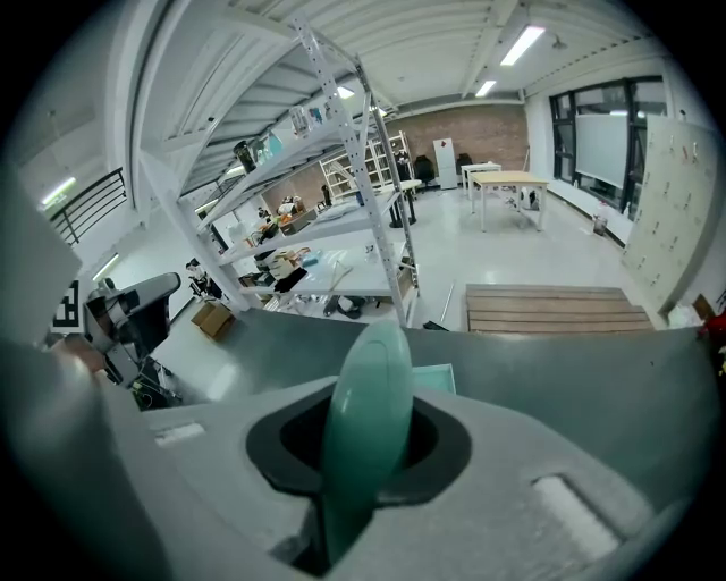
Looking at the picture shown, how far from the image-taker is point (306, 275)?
1.444 meters

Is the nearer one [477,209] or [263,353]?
[263,353]

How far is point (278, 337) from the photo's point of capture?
1383mm

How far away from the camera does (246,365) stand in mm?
1234

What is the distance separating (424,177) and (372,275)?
200.40 inches

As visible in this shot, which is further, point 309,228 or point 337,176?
point 337,176

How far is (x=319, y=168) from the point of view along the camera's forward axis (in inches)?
191.79

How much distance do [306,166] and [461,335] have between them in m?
1.591

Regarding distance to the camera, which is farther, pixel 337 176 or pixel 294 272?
pixel 337 176

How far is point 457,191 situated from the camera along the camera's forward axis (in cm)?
410.2

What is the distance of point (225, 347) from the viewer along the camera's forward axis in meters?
1.504

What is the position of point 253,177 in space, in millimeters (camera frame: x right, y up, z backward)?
(-583, 599, -712)

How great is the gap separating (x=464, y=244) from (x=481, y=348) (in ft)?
6.025

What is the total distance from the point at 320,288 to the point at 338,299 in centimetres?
48.5

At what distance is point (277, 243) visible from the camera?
3.281ft

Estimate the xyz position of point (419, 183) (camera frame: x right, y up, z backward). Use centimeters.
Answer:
(97.9, 195.4, -272.6)

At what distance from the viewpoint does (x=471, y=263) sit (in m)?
1.821
